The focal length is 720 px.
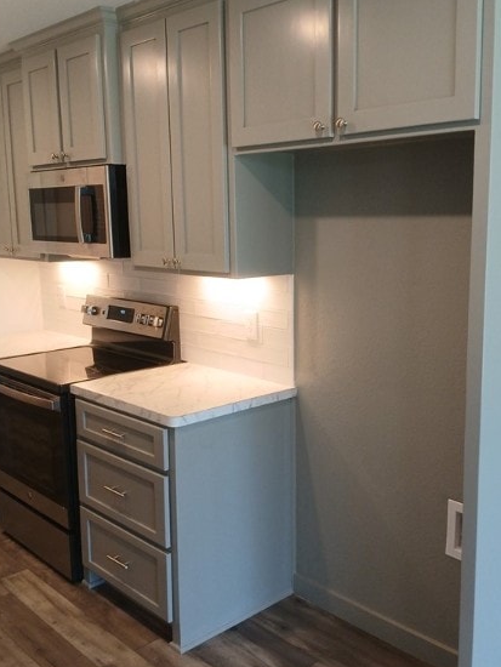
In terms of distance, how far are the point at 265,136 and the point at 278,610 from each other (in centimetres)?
188

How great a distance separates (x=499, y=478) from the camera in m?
2.08

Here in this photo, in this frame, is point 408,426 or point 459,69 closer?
point 459,69

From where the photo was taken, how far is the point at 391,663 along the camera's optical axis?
2581 mm

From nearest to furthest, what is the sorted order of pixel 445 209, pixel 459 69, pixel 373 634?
1. pixel 459 69
2. pixel 445 209
3. pixel 373 634

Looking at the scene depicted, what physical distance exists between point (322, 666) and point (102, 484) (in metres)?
1.09

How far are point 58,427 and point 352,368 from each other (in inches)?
50.0

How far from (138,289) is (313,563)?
158cm

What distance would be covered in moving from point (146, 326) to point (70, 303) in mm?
929

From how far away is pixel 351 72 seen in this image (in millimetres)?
2102

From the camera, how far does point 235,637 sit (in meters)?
2.77

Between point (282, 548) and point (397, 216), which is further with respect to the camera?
point (282, 548)

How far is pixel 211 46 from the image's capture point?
2581mm

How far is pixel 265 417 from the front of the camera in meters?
2.84

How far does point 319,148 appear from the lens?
2463 millimetres

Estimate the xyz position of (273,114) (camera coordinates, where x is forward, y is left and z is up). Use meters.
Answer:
(2.39, -0.08, 0.73)

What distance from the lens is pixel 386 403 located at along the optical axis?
8.48ft

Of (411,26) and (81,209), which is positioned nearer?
(411,26)

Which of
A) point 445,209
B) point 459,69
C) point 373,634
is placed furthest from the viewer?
point 373,634

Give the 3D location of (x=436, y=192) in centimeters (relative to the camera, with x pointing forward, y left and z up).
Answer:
(233, -61, 46)

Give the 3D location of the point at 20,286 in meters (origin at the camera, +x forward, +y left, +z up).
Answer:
(4.39, 1.41, 0.29)

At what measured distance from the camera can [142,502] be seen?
2712 mm

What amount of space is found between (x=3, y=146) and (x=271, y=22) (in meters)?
2.10
